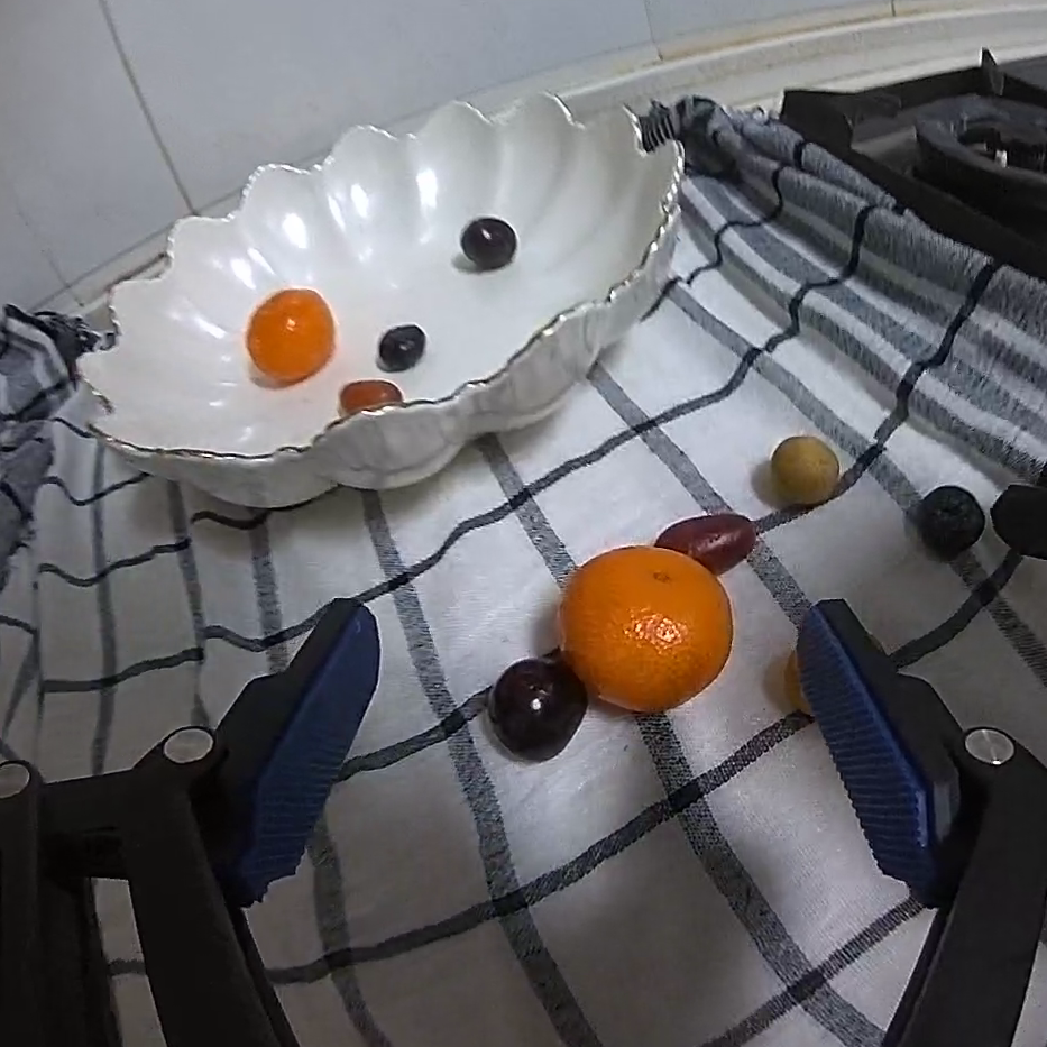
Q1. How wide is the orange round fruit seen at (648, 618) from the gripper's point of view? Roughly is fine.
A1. 44 mm

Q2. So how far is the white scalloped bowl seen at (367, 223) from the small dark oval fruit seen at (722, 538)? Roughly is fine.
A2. 290 mm

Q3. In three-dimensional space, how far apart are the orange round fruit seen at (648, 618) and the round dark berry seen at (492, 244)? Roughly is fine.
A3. 227 mm

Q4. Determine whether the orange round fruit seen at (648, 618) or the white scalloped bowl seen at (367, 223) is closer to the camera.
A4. The orange round fruit

